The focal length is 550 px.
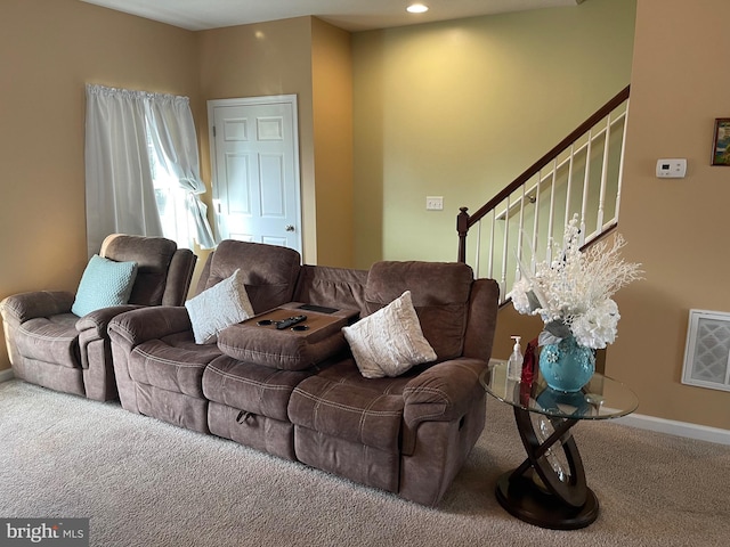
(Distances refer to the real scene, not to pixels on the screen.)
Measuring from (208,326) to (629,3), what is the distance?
3806mm

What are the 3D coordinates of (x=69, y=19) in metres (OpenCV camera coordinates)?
(-2.19, -1.87, 4.03)

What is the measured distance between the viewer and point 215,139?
5.29 meters

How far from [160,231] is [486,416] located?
3.20 metres

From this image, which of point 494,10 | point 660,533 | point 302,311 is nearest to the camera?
point 660,533

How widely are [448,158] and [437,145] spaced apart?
0.17 m

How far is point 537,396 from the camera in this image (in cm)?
230

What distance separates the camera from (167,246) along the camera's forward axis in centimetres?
402

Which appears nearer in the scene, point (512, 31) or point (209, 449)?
point (209, 449)

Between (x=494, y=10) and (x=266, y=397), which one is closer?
(x=266, y=397)

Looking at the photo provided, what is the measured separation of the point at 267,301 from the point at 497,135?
8.33 ft

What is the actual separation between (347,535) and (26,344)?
265 centimetres

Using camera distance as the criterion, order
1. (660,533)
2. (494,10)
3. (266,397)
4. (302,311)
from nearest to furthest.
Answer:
(660,533) → (266,397) → (302,311) → (494,10)

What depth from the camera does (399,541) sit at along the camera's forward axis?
2.21 m

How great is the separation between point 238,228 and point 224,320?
2264mm

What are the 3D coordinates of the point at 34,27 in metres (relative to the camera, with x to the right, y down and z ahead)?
(-2.30, -1.71, 3.80)

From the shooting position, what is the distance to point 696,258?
2.94 metres

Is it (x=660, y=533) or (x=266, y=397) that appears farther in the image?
(x=266, y=397)

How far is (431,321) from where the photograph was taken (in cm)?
288

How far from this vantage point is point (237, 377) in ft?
9.18

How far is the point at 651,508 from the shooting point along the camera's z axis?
95.2 inches

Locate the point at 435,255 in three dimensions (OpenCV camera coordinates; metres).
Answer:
(0.66, -0.17, 5.11)

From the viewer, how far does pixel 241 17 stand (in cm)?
464
